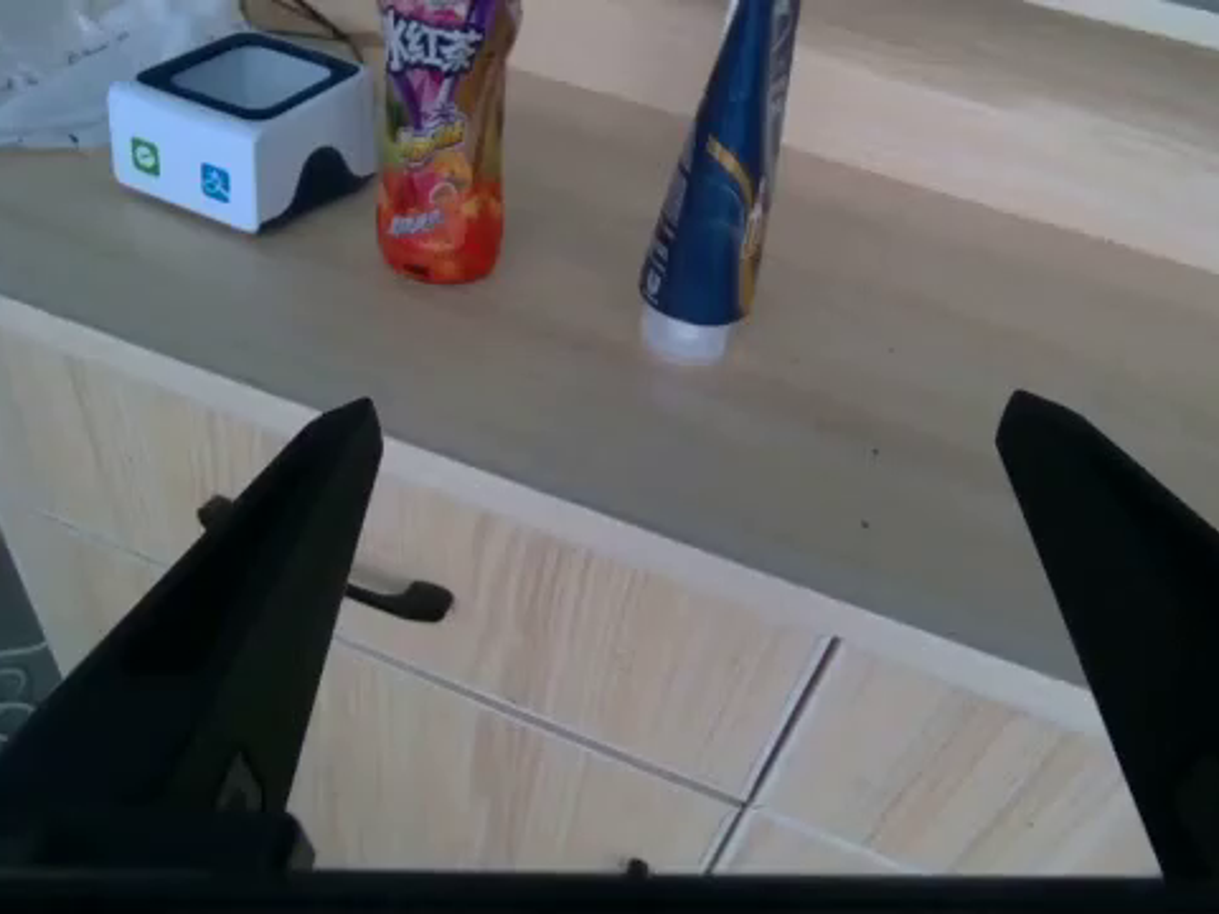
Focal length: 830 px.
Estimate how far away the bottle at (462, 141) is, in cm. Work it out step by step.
Real size ≈ 5.5 cm
Edges: (388, 141), (502, 142)
Size in the image = √((502 − 388)² + (142 − 141)²) = 114 px
Depth = focal length × real size ÷ size in the image = 830 × 5.5 ÷ 114 = 40.0 cm
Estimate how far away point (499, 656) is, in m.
0.394
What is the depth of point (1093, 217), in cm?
62.7
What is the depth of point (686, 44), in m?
0.663
